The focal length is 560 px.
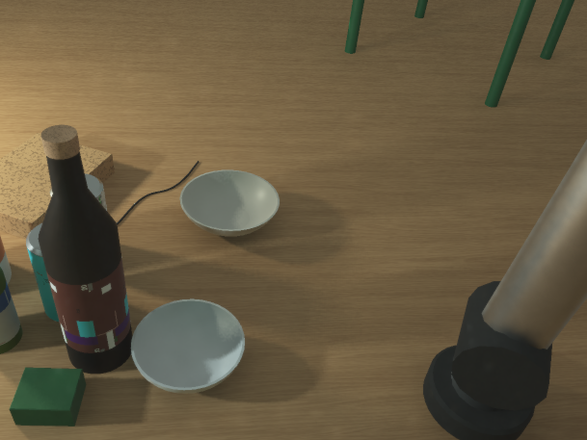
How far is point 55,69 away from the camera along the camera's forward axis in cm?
121.5

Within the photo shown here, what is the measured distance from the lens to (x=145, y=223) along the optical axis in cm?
85.6

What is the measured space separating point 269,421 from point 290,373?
6.9cm

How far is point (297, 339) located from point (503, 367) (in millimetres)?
258

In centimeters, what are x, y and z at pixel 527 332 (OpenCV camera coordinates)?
(22.0, 10.6, 53.6)

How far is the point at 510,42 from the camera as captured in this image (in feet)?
3.87

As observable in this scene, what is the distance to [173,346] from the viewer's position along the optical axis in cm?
68.3

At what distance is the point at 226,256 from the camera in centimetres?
81.8

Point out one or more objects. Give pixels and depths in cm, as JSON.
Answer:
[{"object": "bowl", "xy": [229, 202], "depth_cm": 90.9}]

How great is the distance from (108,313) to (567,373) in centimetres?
56.4

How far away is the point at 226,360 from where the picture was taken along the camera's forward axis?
2.192ft

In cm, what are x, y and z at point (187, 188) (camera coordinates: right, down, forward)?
(-16.6, -5.0, 87.1)

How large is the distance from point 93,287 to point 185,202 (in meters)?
0.31

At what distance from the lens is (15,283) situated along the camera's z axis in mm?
739

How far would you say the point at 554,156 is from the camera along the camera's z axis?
3.706 feet
